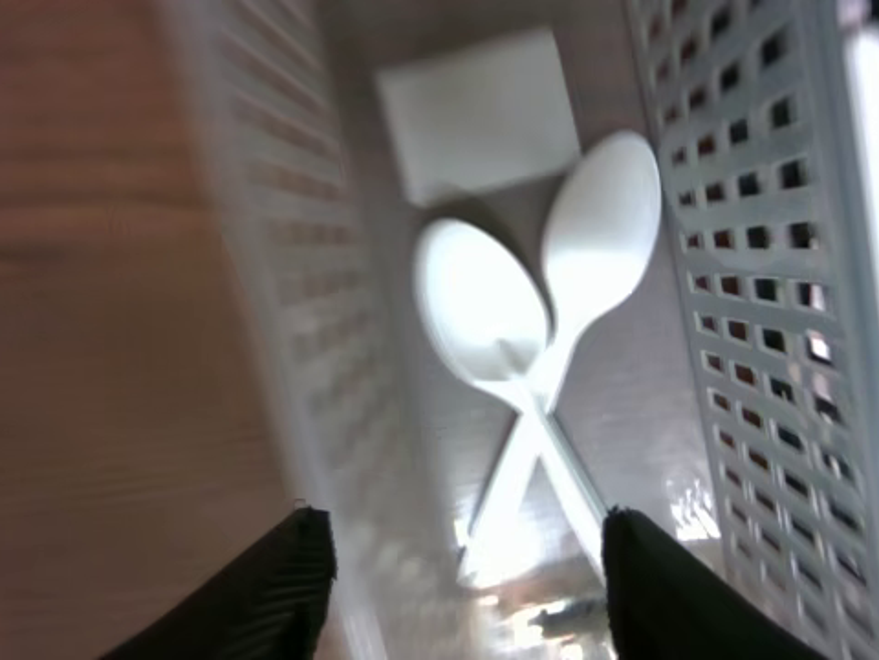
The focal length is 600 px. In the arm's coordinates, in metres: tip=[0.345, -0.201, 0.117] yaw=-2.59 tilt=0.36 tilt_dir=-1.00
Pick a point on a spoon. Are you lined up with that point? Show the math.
Spoon: pixel (482, 308)
Where the gripper would land: (459, 390)
Error right in the image ≈ 0.008 m
Error up in the image ≈ 0.029 m
Image right, in the arm's axes = (cos(yaw), sin(yaw)) = (cos(-2.59), sin(-2.59)) = (-0.852, -0.524)
Image up, in the arm's axes = (-sin(yaw), cos(yaw)) = (0.524, -0.852)
Move = error right * image right + error up * image up = 0.008 * (-0.852, -0.524) + 0.029 * (0.524, -0.852) = (0.008, -0.029) m
Goal = tip + move = (0.345, -0.201) + (0.008, -0.029) = (0.353, -0.230) m
Distance to move = sqrt(0.008^2 + (-0.029)^2) = 0.030 m
Lined up (within 0.02 m)? 0.030 >= 0.02, so no
